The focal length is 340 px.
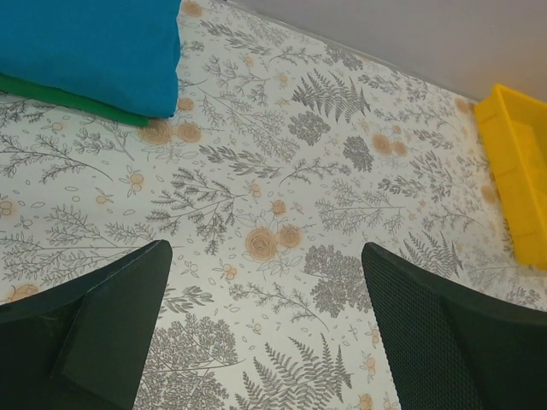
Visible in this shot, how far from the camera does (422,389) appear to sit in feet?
0.296

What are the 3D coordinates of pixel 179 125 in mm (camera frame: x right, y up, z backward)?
(-104, 98, -401)

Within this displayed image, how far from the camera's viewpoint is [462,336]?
71 millimetres

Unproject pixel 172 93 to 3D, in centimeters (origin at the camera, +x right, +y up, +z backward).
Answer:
(-10.7, 12.9, -37.6)

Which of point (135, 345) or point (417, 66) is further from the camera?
point (417, 66)

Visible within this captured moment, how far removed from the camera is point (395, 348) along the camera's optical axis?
109 mm

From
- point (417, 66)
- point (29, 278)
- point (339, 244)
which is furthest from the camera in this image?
point (417, 66)

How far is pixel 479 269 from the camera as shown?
55.3cm

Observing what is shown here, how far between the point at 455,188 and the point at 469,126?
18.2 centimetres

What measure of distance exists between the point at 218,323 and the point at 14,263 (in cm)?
19.3

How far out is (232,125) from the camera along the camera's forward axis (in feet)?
1.426

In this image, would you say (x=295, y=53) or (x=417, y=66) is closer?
(x=295, y=53)

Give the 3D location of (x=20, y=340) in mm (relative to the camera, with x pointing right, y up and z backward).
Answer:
(-45, -24, -61)

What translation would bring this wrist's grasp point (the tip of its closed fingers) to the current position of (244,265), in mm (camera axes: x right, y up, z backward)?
(-23, -46, -230)

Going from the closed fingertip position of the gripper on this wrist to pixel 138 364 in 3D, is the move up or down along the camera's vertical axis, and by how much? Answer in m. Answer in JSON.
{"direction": "down", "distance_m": 0.036}

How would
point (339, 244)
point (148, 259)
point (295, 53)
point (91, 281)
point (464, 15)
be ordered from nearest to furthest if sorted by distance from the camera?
point (91, 281) → point (148, 259) → point (339, 244) → point (295, 53) → point (464, 15)

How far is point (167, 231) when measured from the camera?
0.354 m

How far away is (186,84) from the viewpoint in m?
0.425

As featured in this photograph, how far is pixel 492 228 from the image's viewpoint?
0.606 metres

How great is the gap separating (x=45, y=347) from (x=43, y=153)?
0.324m

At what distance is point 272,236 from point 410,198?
0.264 m

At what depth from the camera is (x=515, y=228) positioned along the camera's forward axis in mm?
610

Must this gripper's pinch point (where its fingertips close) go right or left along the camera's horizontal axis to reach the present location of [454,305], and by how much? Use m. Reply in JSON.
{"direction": "right", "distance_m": 0.045}

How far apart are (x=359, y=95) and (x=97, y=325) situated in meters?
0.564

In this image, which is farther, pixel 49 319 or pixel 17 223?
pixel 17 223

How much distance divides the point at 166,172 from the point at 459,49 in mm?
609

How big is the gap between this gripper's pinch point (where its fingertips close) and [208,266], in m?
0.224
